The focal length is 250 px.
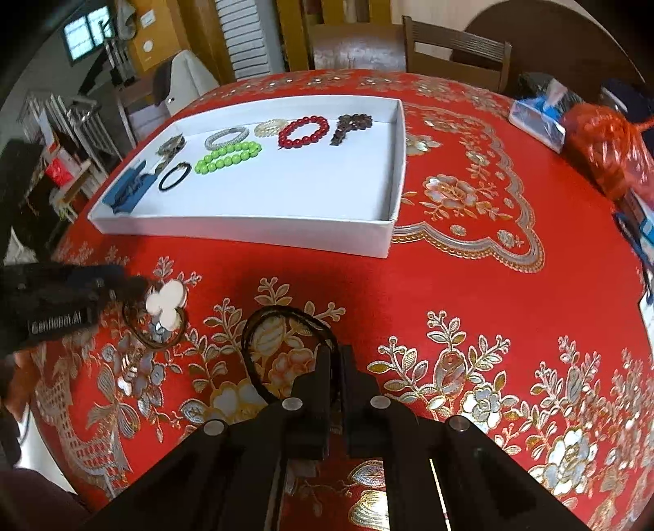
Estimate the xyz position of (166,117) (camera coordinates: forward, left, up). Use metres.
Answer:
(0.660, 0.643, 0.677)

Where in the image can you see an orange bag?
(604, 143)

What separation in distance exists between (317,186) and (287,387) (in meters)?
0.151

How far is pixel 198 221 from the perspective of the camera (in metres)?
0.157

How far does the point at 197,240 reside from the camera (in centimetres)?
18.1

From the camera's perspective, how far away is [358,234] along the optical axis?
0.453 feet

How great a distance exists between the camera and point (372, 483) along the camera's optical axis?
3.81 inches

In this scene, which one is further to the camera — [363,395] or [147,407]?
[147,407]

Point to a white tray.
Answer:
(392, 175)

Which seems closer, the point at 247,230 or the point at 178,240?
the point at 247,230

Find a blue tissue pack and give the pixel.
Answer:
(537, 119)

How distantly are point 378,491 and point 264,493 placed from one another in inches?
3.27

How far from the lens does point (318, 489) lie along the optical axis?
97mm

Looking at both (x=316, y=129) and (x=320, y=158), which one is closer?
(x=320, y=158)

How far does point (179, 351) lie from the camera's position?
13.8 cm

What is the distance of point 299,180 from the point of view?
0.652 ft

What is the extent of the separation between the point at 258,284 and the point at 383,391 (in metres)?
0.098

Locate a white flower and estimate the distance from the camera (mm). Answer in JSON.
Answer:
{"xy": [165, 304], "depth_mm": 147}

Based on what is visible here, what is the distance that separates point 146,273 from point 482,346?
9.88 inches

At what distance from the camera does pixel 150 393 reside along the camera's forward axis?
0.125m

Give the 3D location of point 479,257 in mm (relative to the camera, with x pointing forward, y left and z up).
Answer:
(152, -103, 23)
